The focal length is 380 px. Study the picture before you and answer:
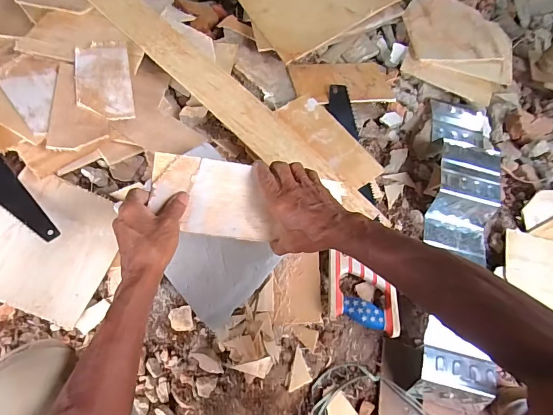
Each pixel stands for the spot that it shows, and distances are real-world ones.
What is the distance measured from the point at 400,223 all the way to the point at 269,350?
1.120ft

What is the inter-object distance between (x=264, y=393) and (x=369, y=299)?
0.776 feet

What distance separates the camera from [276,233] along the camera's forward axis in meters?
0.525

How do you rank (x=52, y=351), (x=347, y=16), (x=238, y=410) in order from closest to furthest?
(x=52, y=351)
(x=238, y=410)
(x=347, y=16)

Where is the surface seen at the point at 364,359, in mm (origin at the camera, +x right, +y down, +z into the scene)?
(152, 262, 648)

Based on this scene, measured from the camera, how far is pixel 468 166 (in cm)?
73.3

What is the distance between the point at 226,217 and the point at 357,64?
0.607 m

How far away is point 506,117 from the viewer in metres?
0.874

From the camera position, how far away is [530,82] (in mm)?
1018

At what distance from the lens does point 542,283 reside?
0.686m

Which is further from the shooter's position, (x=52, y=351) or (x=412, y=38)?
(x=412, y=38)

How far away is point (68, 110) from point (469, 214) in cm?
76.7

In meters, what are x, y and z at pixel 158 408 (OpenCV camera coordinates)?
(-0.196, 0.334, 0.624)

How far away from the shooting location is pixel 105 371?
13.24 inches

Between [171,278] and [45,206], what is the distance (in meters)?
0.291

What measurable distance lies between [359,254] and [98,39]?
716mm

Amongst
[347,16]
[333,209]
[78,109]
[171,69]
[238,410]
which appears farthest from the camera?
[347,16]

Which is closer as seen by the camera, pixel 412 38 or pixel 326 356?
pixel 326 356

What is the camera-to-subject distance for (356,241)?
42.3 cm

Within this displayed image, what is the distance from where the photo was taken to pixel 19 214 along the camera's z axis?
64.6 cm

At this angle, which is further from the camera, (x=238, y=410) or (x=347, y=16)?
(x=347, y=16)

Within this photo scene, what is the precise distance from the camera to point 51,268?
64.3 centimetres

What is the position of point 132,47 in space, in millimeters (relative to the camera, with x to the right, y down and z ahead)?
(-304, -336, 799)
